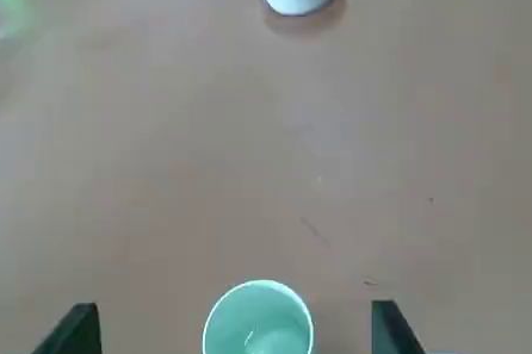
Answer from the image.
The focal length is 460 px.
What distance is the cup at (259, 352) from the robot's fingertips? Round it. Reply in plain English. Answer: 24 cm away.
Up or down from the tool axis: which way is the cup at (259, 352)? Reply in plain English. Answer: Shift down.
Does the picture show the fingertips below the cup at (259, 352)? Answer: No.
